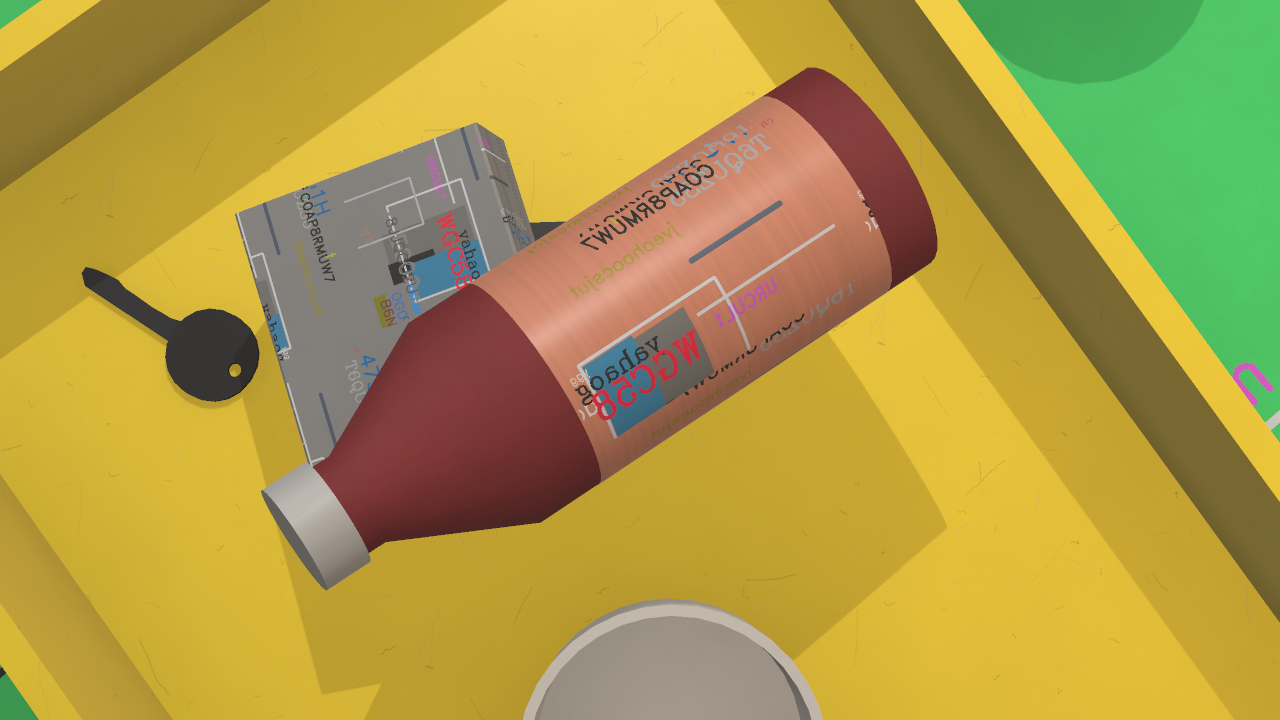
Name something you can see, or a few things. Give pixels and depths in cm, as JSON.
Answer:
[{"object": "key", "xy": [191, 341], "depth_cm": 88.6}]

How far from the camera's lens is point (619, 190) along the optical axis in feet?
2.529

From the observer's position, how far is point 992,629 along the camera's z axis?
2.903 feet

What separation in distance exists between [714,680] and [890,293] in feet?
0.413

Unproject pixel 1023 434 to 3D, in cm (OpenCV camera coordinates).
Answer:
(11.4, 2.2, 88.8)

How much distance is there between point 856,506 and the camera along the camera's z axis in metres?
0.887

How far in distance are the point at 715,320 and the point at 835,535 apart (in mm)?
154

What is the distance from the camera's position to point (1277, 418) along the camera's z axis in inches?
35.10

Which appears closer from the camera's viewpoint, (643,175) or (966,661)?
(643,175)

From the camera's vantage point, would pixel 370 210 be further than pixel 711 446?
No

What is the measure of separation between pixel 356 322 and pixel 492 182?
0.053 meters

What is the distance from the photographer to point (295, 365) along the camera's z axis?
0.817 m

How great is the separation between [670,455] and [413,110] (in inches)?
5.05

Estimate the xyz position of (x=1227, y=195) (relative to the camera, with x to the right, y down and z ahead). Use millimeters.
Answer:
(175, -49, 895)

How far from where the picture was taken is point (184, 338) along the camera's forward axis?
2.908ft

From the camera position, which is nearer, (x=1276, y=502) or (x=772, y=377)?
(x=1276, y=502)

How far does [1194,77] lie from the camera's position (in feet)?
2.945

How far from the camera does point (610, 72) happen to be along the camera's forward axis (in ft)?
2.935
